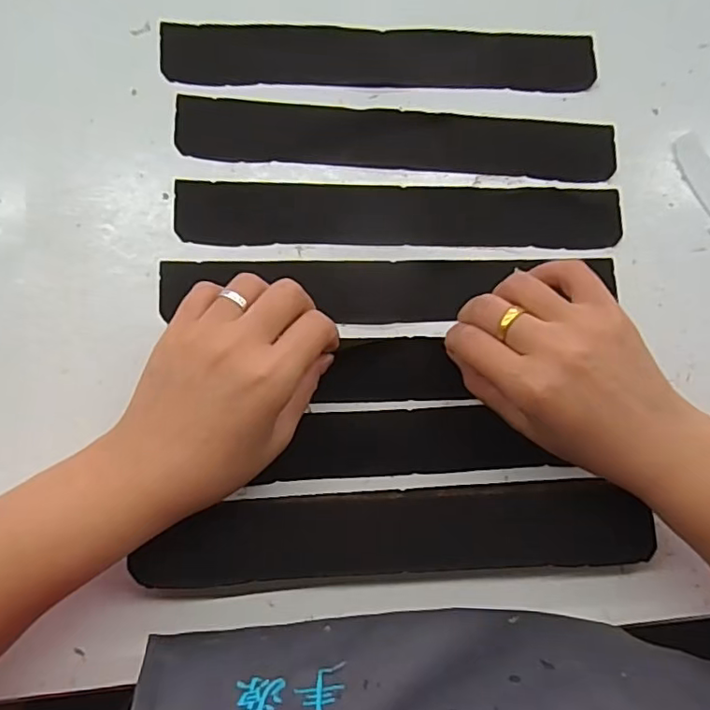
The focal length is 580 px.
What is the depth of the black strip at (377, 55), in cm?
34.8
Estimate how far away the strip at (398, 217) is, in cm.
33.5
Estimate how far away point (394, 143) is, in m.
0.339
